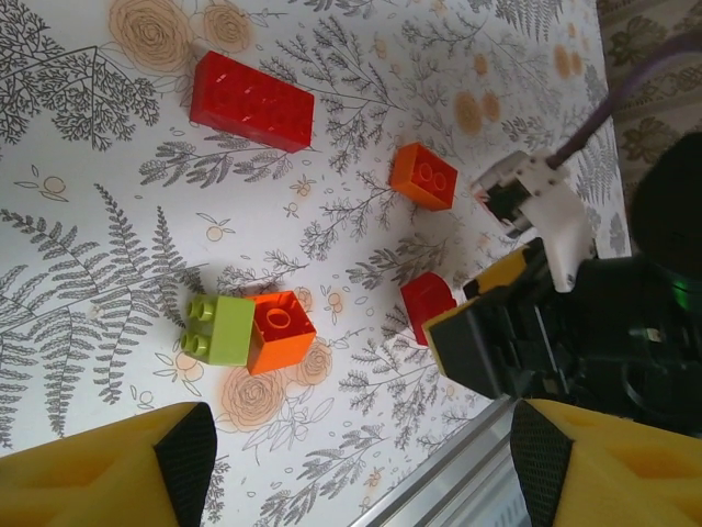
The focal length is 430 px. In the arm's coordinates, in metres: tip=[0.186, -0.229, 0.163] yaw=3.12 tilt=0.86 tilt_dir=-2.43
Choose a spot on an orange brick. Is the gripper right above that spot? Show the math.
Orange brick: at (280, 331)
Where the gripper would land: (161, 355)
Gap right in the image ≈ 0.051 m
Gap up in the image ≈ 0.010 m
Image right, in the arm's axes = (cos(yaw), sin(yaw)) = (cos(3.12), sin(3.12)) = (-1.000, 0.022)
Image up, in the arm's axes = (-sin(yaw), cos(yaw)) = (-0.022, -1.000)
Move = gap right × image right + gap up × image up = 0.051 × (-1.000, 0.022) + 0.010 × (-0.022, -1.000) = (-0.051, -0.009) m
Target = tip + move = (0.186, -0.229) + (-0.051, -0.009) = (0.135, -0.238) m
Distance to move = √((-0.051)² + (-0.009)²) = 0.052 m
Lined up (within 0.02 m)? 0.052 ≥ 0.02, so no
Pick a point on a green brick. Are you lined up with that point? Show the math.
Green brick: at (217, 329)
Where the gripper would land: (161, 355)
Gap right in the image ≈ 0.015 m
Gap up in the image ≈ 0.013 m
Image right, in the arm's axes = (cos(yaw), sin(yaw)) = (cos(3.12), sin(3.12)) = (-1.000, 0.022)
Image up, in the arm's axes = (-sin(yaw), cos(yaw)) = (-0.022, -1.000)
Move = gap right × image right + gap up × image up = 0.015 × (-1.000, 0.022) + 0.013 × (-0.022, -1.000) = (-0.015, -0.013) m
Target = tip + move = (0.186, -0.229) + (-0.015, -0.013) = (0.171, -0.242) m
Distance to move = √((-0.015)² + (-0.013)²) = 0.01985 m
Lined up (within 0.02 m)? 0.01985 < 0.02, so yes
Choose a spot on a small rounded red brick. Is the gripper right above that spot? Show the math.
Small rounded red brick: at (426, 305)
Where the gripper would land: (161, 355)
Gap right in the image ≈ 0.176 m
Gap up in the image ≈ 0.020 m
Image right, in the arm's axes = (cos(yaw), sin(yaw)) = (cos(3.12), sin(3.12)) = (-1.000, 0.022)
Image up, in the arm's axes = (-sin(yaw), cos(yaw)) = (-0.022, -1.000)
Move = gap right × image right + gap up × image up = 0.176 × (-1.000, 0.022) + 0.020 × (-0.022, -1.000) = (-0.176, -0.016) m
Target = tip + move = (0.186, -0.229) + (-0.176, -0.016) = (0.010, -0.245) m
Distance to move = √((-0.176)² + (-0.016)²) = 0.177 m
Lined up (within 0.02 m)? 0.177 ≥ 0.02, so no
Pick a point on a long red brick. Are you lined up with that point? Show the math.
Long red brick: at (252, 101)
Where the gripper would land: (161, 355)
Gap right in the image ≈ 0.035 m
Gap up in the image ≈ 0.130 m
Image right, in the arm's axes = (cos(yaw), sin(yaw)) = (cos(3.12), sin(3.12)) = (-1.000, 0.022)
Image up, in the arm's axes = (-sin(yaw), cos(yaw)) = (-0.022, -1.000)
Move = gap right × image right + gap up × image up = 0.035 × (-1.000, 0.022) + 0.130 × (-0.022, -1.000) = (-0.038, -0.129) m
Target = tip + move = (0.186, -0.229) + (-0.038, -0.129) = (0.148, -0.358) m
Distance to move = √((-0.038)² + (-0.129)²) = 0.134 m
Lined up (within 0.02 m)? 0.134 ≥ 0.02, so no
